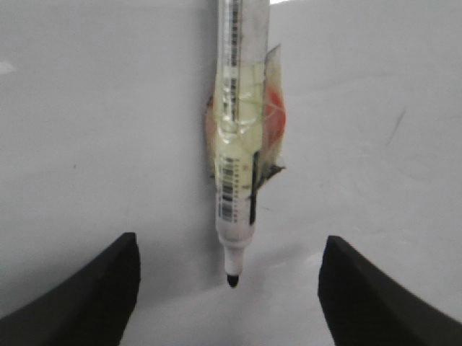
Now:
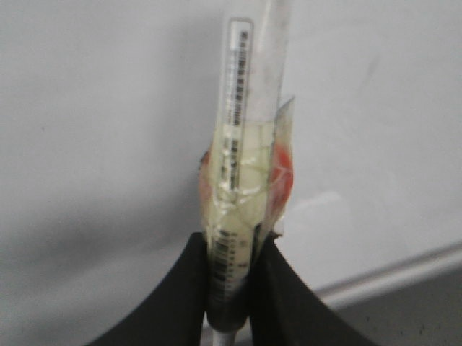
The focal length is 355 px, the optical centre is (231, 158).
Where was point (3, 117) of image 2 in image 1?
[47, 151]
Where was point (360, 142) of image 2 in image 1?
[394, 196]
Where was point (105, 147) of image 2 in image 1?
[140, 185]
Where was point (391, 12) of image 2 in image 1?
[429, 71]
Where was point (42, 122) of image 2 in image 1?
[84, 158]
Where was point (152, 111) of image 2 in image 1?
[190, 153]
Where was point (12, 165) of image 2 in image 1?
[48, 198]
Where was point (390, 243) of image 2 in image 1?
hidden
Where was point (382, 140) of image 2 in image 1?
[417, 196]
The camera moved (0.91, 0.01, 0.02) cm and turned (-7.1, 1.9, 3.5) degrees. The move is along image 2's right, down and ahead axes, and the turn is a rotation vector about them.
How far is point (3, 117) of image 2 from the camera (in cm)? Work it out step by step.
In image 1: (47, 151)
Lens distortion: small
With the camera's turn undone = (47, 151) rotated by (7.1, -1.9, -3.5) degrees = (29, 118)
Shift in x = 29 − 3 = 26 px
Pixels from centre = 29 − 231 = -202 px
Depth = (focal length × move right − pixels from centre × move ahead) ÷ shift = (355 × 0.91 − (-202) × 0.02) ÷ 26 = (323.05 − (-4.04)) ÷ 26 = 327.09 ÷ 26 = 12.6 cm
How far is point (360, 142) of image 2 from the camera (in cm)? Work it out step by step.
In image 1: (394, 196)
Lens distortion: small
With the camera's turn undone = (394, 196) rotated by (7.1, -1.9, -3.5) degrees = (380, 142)
Shift in x = 380 − 360 = 20 px
Pixels from centre = 380 − 231 = 149 px
Depth = (focal length × move right − pixels from centre × move ahead) ÷ shift = (355 × 0.91 − 149 × 0.02) ÷ 20 = (323.05 − 2.98) ÷ 20 = 320.07 ÷ 20 = 16.0 cm
